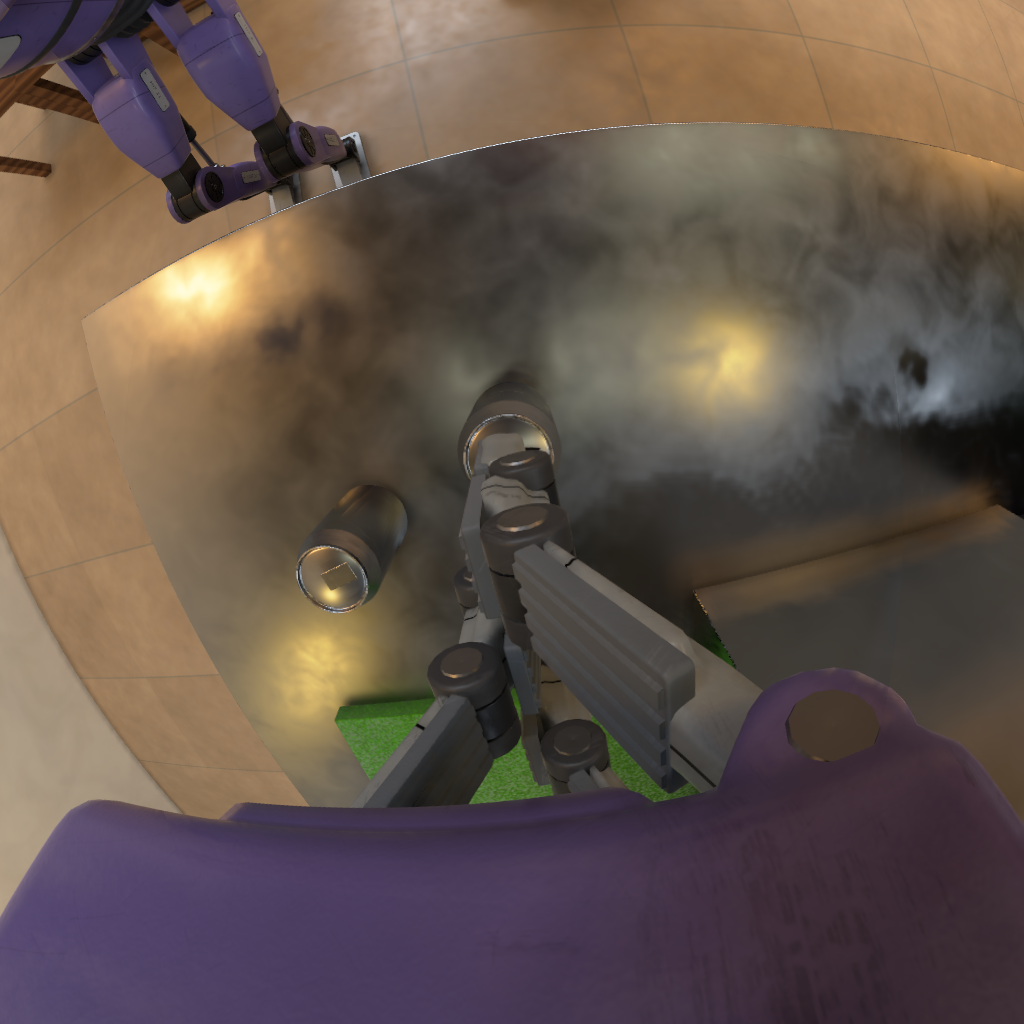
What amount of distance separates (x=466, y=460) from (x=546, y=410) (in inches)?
2.57

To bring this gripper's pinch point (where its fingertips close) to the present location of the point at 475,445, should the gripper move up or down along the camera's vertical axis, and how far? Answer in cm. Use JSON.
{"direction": "up", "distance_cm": 5.6}

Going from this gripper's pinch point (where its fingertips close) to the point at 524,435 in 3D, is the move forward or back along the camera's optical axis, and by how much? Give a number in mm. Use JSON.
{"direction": "forward", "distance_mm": 139}

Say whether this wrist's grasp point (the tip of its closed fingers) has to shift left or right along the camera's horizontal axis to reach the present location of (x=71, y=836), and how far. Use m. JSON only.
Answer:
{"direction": "left", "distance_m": 0.045}

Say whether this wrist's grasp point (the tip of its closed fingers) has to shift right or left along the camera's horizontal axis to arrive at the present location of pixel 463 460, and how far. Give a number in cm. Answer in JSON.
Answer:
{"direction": "left", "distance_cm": 3.1}

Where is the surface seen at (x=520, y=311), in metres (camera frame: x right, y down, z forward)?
(0.007, -0.156, 0.366)

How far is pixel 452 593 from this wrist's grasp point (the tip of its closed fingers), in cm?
32.6

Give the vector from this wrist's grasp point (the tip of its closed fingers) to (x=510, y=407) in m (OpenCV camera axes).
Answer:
(-0.003, -0.078, 0.139)

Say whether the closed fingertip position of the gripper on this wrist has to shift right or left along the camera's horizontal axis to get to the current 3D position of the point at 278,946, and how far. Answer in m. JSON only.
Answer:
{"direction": "left", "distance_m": 0.017}

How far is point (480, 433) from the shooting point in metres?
0.285

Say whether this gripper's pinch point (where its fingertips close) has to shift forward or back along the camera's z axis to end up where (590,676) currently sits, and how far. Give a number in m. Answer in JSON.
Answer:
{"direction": "back", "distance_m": 0.086}

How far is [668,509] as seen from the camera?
426mm

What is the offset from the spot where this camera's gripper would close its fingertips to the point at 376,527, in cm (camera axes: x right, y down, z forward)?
(-10.1, -0.6, 20.6)

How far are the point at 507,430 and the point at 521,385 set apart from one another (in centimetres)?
9.0

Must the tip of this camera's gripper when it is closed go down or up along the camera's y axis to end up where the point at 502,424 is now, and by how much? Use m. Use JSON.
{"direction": "up", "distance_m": 0.067}

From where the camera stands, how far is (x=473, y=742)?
3.32 inches

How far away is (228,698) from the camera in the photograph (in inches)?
69.08

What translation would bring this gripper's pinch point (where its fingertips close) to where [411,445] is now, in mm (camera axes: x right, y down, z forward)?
(-86, -72, 262)

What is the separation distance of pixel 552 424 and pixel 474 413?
0.047 metres

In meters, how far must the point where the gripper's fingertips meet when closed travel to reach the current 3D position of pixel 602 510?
0.292
